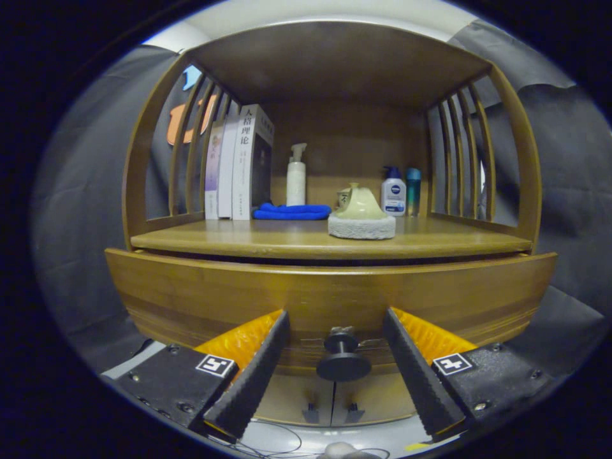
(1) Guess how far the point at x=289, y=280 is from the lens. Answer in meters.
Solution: 0.14 meters
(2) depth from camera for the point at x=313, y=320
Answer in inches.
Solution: 6 inches
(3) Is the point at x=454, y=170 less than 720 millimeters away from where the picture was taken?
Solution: yes
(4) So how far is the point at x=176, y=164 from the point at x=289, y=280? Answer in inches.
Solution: 12 inches
